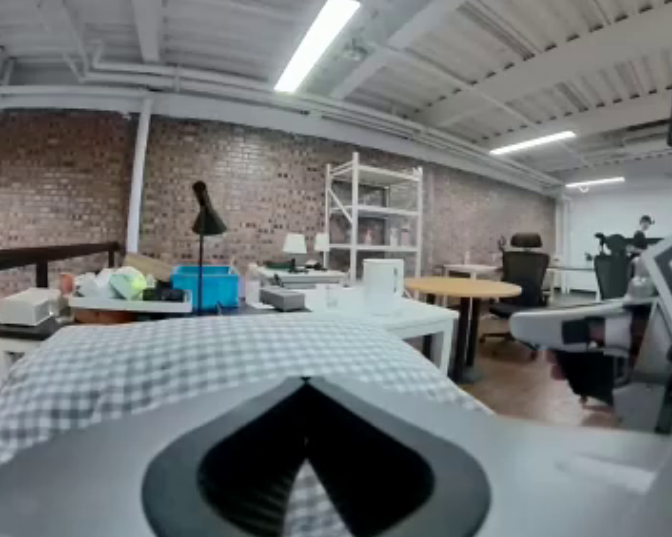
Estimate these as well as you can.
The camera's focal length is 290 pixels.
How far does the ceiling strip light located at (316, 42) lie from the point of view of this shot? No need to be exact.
5 feet.
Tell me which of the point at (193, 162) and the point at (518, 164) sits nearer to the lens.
The point at (193, 162).
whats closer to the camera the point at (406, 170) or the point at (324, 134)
The point at (324, 134).
